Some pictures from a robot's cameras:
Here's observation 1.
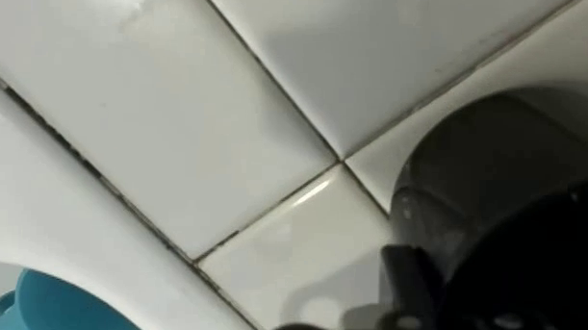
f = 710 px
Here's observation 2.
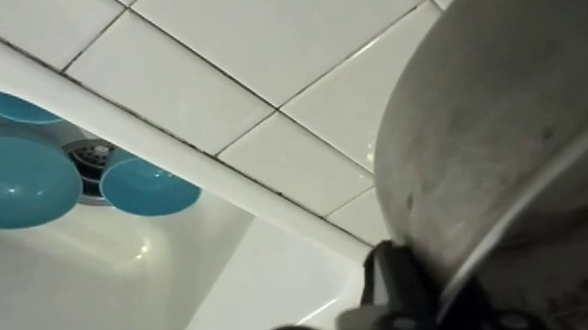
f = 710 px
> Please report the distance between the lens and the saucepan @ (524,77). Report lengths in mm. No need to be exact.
128 mm.
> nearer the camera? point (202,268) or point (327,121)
Point (327,121).
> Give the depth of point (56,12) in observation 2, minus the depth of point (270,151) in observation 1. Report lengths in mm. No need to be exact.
157 mm.
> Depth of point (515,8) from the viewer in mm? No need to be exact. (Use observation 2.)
137 mm.
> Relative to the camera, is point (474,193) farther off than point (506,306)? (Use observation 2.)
No.
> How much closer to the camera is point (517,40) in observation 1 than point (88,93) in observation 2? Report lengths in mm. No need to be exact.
213 mm.
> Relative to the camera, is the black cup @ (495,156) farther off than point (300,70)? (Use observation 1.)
No.
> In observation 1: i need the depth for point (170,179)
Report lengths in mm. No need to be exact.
201 mm.
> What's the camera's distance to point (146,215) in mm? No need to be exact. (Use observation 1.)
206 mm.
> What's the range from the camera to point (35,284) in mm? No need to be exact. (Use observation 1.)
381 mm.
